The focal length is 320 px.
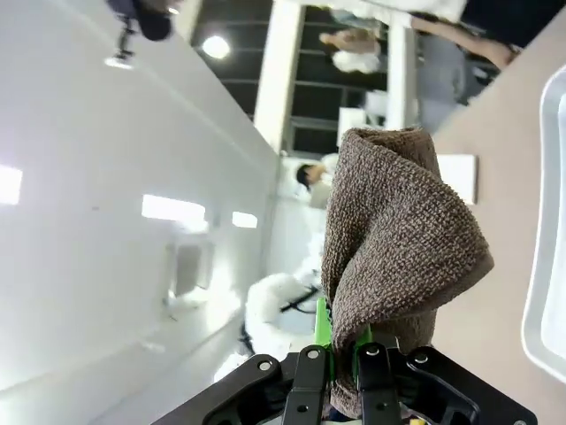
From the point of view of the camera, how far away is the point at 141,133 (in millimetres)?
2255

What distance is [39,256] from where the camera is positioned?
144.1cm

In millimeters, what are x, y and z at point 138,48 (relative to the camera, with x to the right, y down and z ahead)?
(-1029, -1283, 1988)

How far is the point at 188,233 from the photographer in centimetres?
318.8

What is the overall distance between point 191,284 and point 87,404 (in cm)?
167.7

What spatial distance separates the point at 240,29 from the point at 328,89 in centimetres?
242.4

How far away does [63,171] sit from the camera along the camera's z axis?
1568 mm

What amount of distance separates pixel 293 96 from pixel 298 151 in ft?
3.930

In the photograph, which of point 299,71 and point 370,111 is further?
point 299,71

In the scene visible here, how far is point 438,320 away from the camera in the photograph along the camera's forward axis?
0.708m

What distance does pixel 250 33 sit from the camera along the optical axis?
6200mm

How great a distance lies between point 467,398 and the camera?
73 millimetres

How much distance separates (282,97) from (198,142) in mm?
3614

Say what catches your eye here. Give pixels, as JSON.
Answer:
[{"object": "cloth", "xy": [398, 248]}]

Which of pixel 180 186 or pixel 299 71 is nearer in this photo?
pixel 180 186

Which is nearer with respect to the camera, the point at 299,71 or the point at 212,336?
the point at 212,336

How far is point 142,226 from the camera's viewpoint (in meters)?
2.423

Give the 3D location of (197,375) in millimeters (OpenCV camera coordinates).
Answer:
(-996, 1901, 3619)
